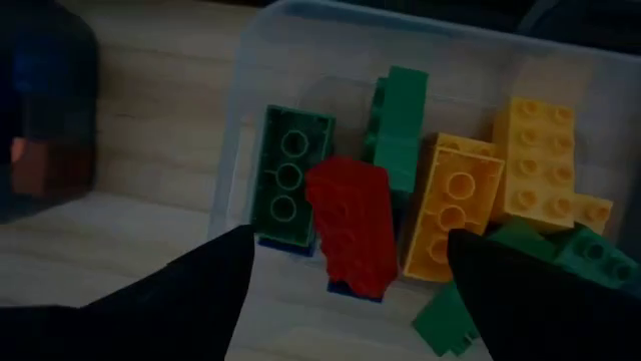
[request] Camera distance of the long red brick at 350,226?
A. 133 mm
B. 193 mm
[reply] A
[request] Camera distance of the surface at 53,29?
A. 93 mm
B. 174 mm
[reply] B
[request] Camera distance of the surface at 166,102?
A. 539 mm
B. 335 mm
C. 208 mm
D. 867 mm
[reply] C
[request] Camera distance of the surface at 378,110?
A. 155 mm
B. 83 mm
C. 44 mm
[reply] A
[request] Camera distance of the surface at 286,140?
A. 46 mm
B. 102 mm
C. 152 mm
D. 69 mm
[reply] C
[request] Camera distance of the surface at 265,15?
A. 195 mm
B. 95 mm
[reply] A
